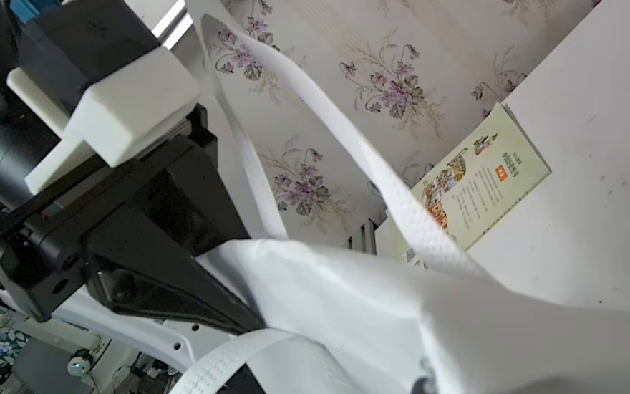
Of point [577, 112] and point [97, 170], the more remote from the camera is point [577, 112].
The camera is separated from point [577, 48] by 55.1 centimetres.
From point [582, 22] to point [577, 48] it is 5.8 centimetres.
The vector from point [39, 85] to point [583, 46] has a length of 57.9 centimetres.
